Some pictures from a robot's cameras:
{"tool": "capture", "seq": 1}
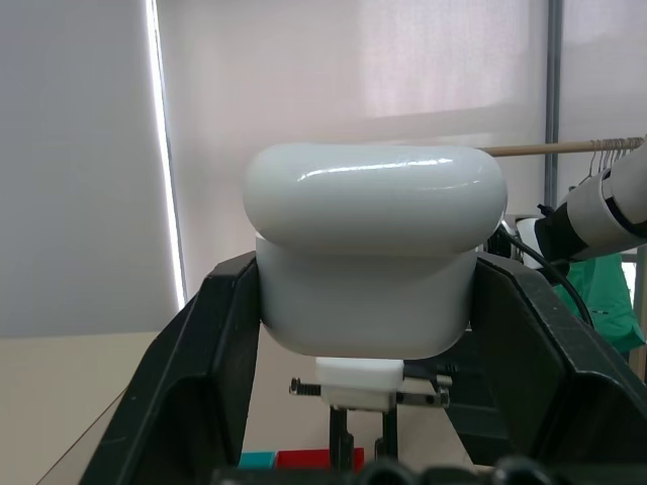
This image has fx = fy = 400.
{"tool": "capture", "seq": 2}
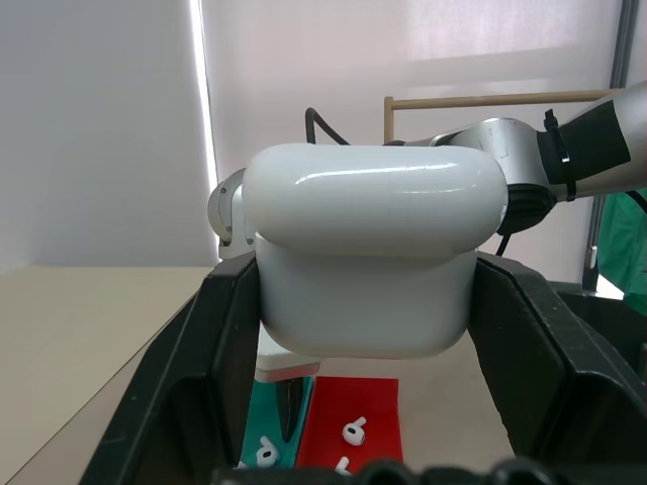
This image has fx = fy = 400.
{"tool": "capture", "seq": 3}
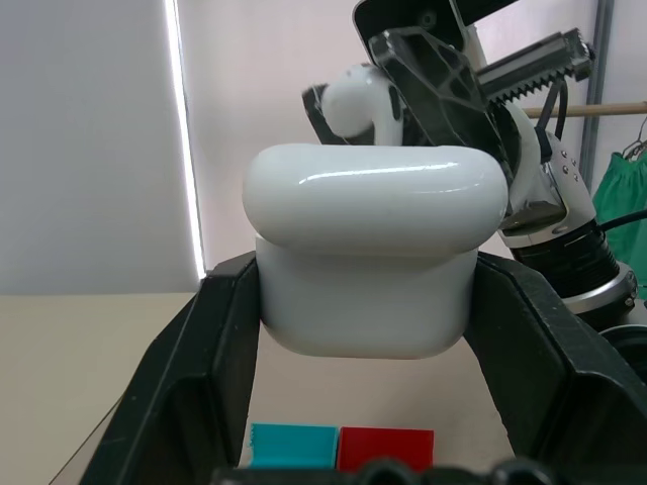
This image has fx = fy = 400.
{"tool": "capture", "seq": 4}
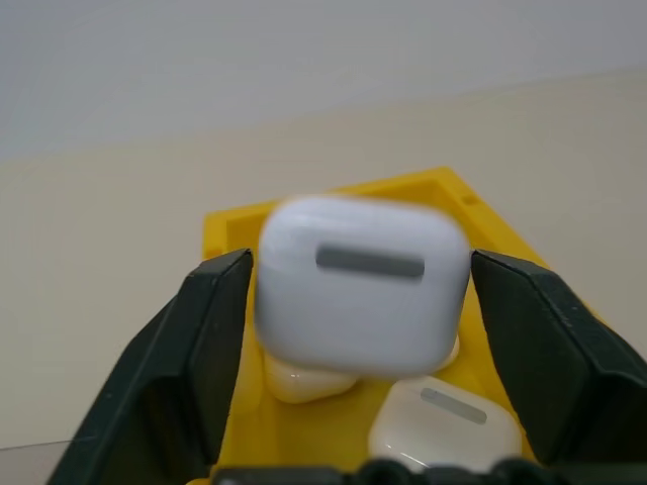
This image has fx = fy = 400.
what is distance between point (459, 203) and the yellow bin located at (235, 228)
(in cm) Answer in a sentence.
A string stretched from point (459, 203) to the yellow bin located at (235, 228) would measure 10.1 cm.
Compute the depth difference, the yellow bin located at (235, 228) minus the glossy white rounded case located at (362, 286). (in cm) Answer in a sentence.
From the viewpoint, the yellow bin located at (235, 228) is farther than the glossy white rounded case located at (362, 286) by approximately 8.6 cm.
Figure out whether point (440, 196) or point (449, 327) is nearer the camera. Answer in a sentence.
For point (449, 327) versus point (440, 196), closer to the camera is point (449, 327).
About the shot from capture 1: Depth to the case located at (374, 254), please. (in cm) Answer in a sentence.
The z-distance from the camera to the case located at (374, 254) is 8.2 cm.
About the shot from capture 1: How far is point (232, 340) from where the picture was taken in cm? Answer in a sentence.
Point (232, 340) sits 6.7 cm from the camera.
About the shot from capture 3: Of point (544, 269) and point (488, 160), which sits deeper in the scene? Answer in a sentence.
Given point (544, 269) and point (488, 160), the farther one from the lens is point (544, 269).
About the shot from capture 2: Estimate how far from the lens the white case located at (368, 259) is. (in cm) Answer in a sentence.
The depth of the white case located at (368, 259) is 8.7 cm.
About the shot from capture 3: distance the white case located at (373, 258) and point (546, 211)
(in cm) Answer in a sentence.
The distance of the white case located at (373, 258) from point (546, 211) is about 20.8 cm.
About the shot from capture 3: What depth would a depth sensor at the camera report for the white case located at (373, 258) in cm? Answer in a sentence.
The depth at the white case located at (373, 258) is 8.4 cm.
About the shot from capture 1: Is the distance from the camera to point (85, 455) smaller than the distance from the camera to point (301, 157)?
No
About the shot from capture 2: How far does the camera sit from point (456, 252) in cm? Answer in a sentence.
The camera sees point (456, 252) at a depth of 8.0 cm.
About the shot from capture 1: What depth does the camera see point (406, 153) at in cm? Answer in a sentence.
Point (406, 153) is at a depth of 7.6 cm.
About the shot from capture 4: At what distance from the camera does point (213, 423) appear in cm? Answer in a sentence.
Point (213, 423) has a depth from the camera of 6.8 cm.
